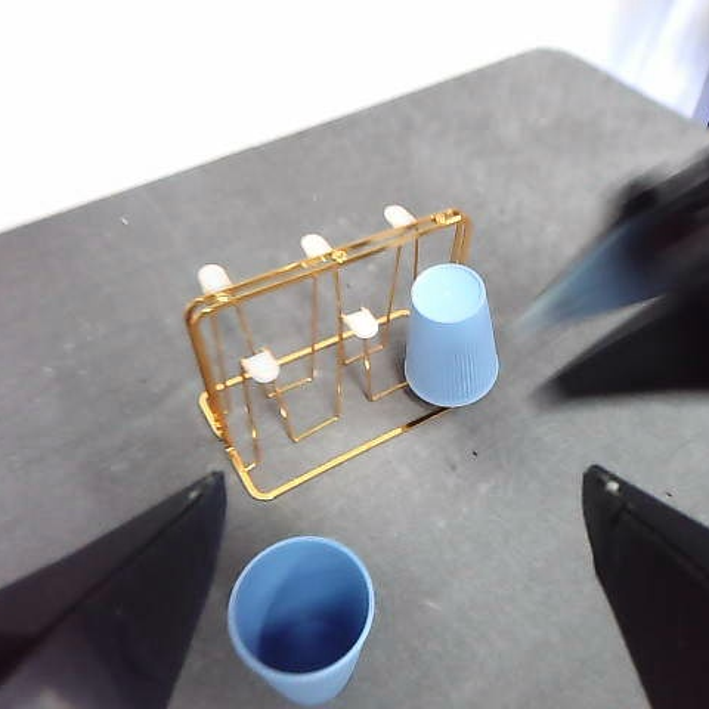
To grasp the ribbed light-blue plastic cup at (451, 362), what opening width is needed?
Answer:
2.6 inches
Estimate depth: the ribbed light-blue plastic cup at (451, 362).
Answer:
20.8 inches
